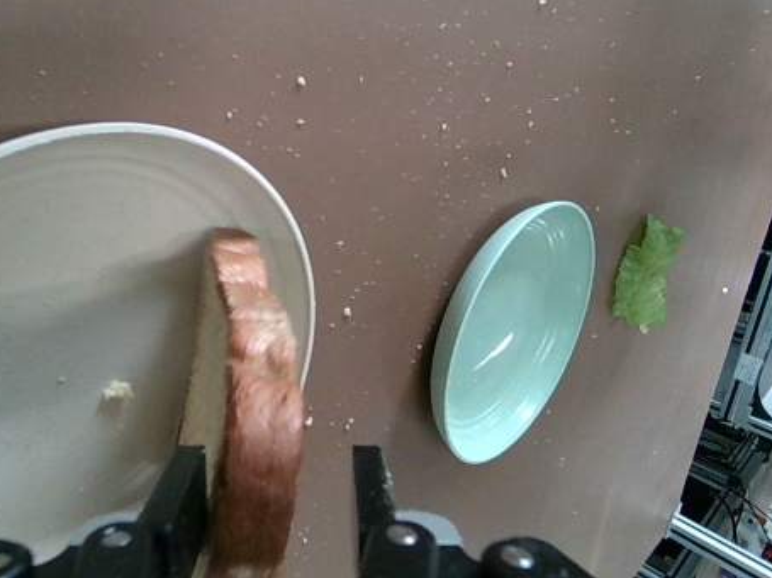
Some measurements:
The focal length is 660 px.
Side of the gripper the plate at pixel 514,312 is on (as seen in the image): right
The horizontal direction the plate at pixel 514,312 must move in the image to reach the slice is left.
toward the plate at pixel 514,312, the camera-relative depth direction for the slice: farther
